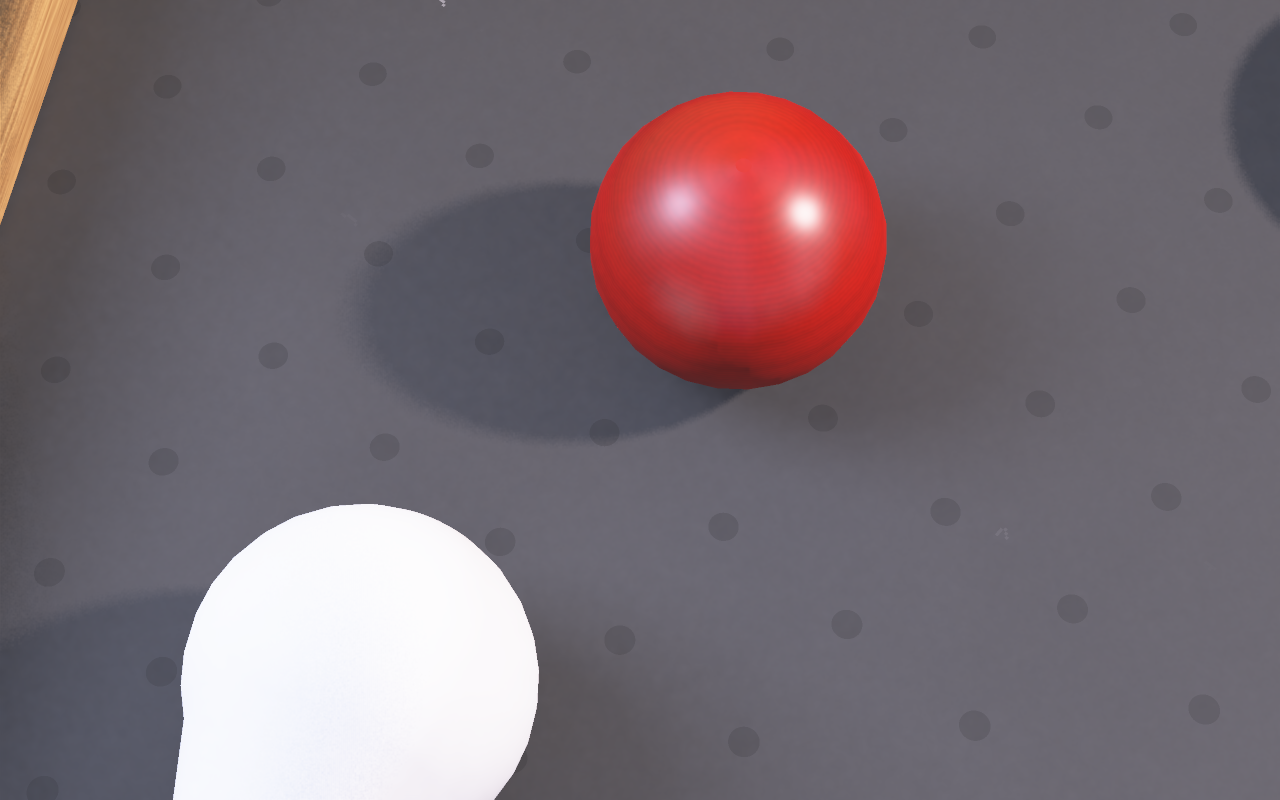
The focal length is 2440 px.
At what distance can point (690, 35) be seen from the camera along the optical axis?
393mm

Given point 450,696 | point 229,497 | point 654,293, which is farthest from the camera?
point 229,497

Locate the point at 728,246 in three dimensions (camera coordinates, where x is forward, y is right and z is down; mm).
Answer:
(331, 12, -21)

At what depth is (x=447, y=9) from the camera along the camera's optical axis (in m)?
0.395

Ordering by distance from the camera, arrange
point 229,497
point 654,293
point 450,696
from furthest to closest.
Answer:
point 229,497, point 654,293, point 450,696

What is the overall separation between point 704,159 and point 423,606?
0.075 m

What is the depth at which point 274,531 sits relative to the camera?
0.317 metres

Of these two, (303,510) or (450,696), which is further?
(303,510)

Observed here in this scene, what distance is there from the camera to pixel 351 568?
305mm

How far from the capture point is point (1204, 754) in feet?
1.124

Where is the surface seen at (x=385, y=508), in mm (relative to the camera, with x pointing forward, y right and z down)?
(320, -33, 14)

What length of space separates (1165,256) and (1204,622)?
0.196 feet

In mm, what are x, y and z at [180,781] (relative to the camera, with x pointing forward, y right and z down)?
(309, -58, 48)

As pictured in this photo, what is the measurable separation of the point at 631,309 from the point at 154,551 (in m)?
0.079

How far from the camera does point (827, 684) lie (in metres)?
0.347

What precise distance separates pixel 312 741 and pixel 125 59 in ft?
0.457

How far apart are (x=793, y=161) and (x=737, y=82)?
0.058 m

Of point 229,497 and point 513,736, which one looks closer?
point 513,736

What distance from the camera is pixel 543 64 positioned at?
1.282 feet

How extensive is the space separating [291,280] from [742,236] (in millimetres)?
80

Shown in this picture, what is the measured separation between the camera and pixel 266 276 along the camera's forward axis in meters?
0.374

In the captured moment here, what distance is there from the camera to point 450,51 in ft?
1.285
